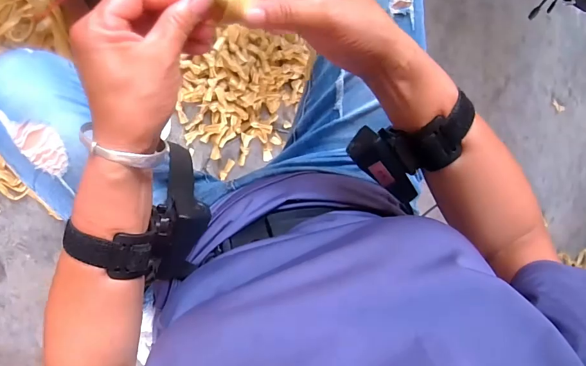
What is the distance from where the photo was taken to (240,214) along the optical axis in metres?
0.36

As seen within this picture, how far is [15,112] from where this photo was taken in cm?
29.8

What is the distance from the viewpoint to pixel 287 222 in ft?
1.16

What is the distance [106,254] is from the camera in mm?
235

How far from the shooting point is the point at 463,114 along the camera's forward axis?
0.28 m

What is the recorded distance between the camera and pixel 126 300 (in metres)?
0.26

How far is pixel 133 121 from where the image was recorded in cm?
20.9

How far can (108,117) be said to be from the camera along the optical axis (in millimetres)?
205

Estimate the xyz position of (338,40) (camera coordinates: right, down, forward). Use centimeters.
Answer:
(3.4, -9.2, 24.9)

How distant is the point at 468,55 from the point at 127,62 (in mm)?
919

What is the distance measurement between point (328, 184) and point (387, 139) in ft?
0.32

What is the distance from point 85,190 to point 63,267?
62 mm

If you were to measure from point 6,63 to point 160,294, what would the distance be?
289 millimetres

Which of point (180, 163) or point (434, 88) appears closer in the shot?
point (434, 88)

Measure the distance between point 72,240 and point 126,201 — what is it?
51 millimetres

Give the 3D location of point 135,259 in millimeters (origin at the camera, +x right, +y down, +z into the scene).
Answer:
(-104, 51, 246)

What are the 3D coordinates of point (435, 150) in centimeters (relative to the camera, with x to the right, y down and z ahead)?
(11.1, -2.5, 29.0)

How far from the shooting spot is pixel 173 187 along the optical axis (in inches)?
15.80

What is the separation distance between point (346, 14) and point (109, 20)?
0.14m
